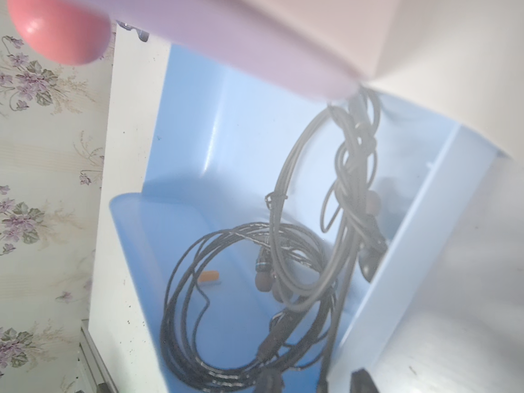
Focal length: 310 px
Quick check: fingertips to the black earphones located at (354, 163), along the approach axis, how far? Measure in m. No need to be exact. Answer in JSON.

{"value_m": 0.05}

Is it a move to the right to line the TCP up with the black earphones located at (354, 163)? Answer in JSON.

{"value": true}

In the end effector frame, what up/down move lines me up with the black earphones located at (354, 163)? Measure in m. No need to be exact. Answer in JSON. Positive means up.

{"up_m": 0.05}

